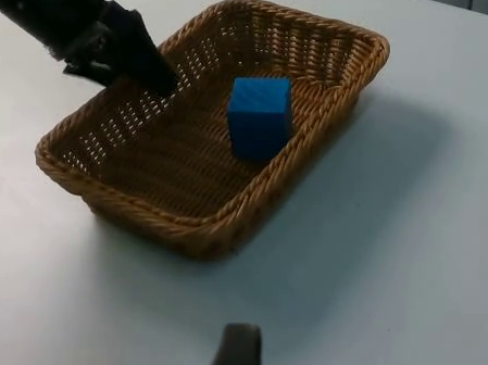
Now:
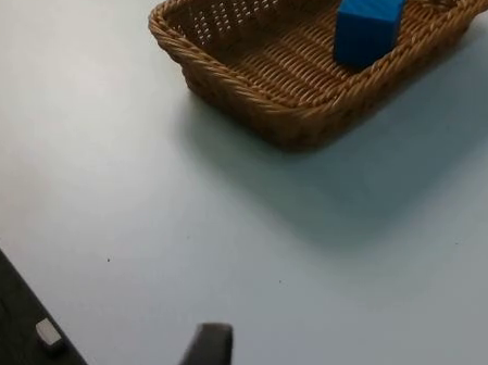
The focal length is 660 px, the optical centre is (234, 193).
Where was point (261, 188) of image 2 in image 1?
[183, 309]
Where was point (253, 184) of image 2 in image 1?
[174, 306]
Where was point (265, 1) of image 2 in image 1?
[156, 107]
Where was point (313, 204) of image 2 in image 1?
[239, 317]
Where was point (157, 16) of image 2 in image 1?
[43, 150]
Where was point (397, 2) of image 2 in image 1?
[283, 91]
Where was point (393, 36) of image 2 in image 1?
[287, 124]
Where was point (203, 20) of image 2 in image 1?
[95, 140]
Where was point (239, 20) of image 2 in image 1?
[133, 131]
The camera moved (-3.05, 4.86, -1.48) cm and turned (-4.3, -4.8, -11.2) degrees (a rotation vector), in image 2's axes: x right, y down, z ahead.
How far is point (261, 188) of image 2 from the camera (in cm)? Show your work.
Match in image 1: (183, 309)
Lens distortion: small
Corrected for the turn = (183, 309) rotated by (4.3, 4.8, 11.2) degrees = (222, 252)
Disparity in y = 252 - 188 = 64 px
Pixels from centre = 252 - 193 = 59 px
Depth = (focal length * move down - pixels from centre * move ahead) / disparity = (660 * 4.86 - 59 * (-1.48)) / 64 = (3207.6 - (-87.32)) / 64 = 3294.92 / 64 = 51.5 cm
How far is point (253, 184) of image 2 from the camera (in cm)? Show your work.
Match in image 1: (174, 306)
Lens distortion: small
Corrected for the turn = (174, 306) rotated by (4.3, 4.8, 11.2) degrees = (214, 247)
Disparity in y = 247 - 184 = 63 px
Pixels from centre = 247 - 193 = 54 px
Depth = (focal length * move down - pixels from centre * move ahead) / disparity = (660 * 4.86 - 54 * (-1.48)) / 63 = (3207.6 - (-79.92)) / 63 = 3287.52 / 63 = 52.2 cm
